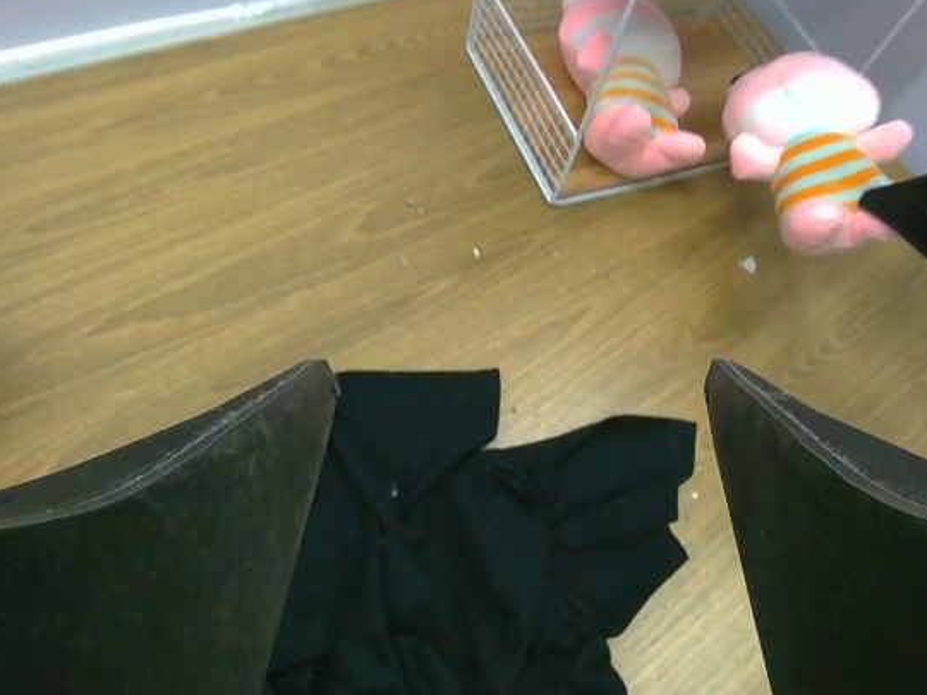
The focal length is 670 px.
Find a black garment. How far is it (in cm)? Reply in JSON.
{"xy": [462, 570], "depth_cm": 38.5}
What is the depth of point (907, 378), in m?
0.574
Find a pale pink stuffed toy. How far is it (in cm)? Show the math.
Pixel: (802, 112)
Edge pixels: (759, 68), (887, 237)
Size in the image = √((887 - 759)² + (237 - 68)²) = 212 px
Actual size ≈ 16.4 cm
Distance = focal length × actual size / size in the image = 670 × 16.4 / 212 = 51.8 cm
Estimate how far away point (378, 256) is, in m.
0.510
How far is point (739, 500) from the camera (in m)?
0.127
